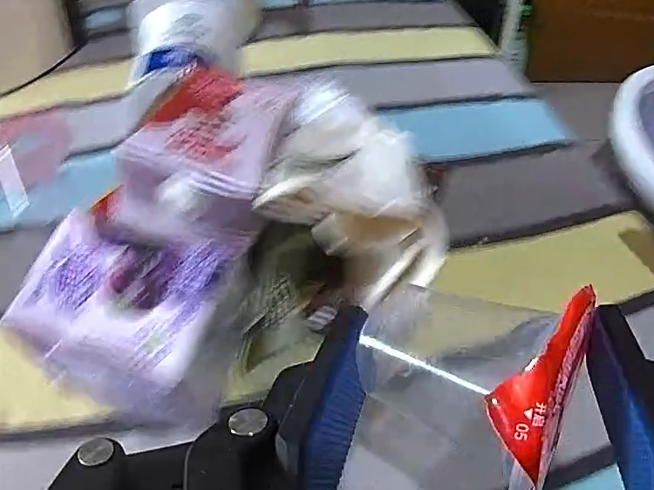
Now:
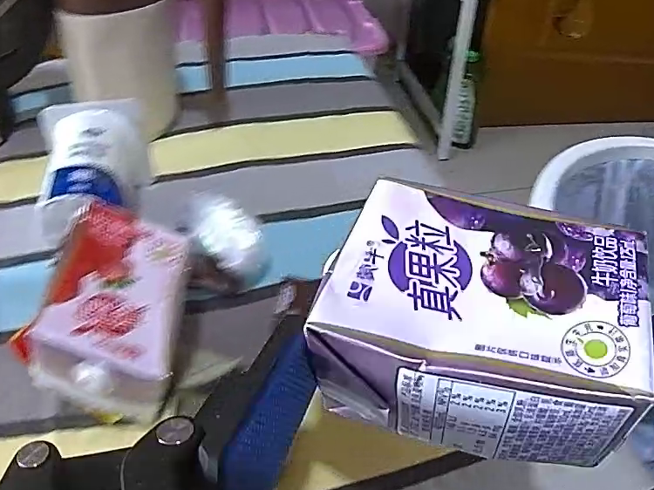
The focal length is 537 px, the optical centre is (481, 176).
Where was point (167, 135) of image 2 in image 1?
[254, 41]
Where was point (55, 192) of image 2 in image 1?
[149, 70]
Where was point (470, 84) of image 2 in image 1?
[523, 37]
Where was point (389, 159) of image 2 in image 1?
[472, 67]
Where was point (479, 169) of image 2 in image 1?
hidden
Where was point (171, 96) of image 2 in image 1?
[255, 8]
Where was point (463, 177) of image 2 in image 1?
hidden
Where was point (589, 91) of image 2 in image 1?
[637, 51]
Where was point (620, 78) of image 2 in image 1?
out of view
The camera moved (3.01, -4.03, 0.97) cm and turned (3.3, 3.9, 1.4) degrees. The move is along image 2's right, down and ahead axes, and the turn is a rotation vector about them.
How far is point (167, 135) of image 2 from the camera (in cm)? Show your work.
Same point in image 1: (254, 41)
Lens distortion: too large to triangulate
Estimated depth ≈ 31.4 cm
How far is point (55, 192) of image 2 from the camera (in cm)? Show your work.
Same point in image 1: (149, 70)
Lens distortion: too large to triangulate
Estimated depth ≈ 19.1 cm
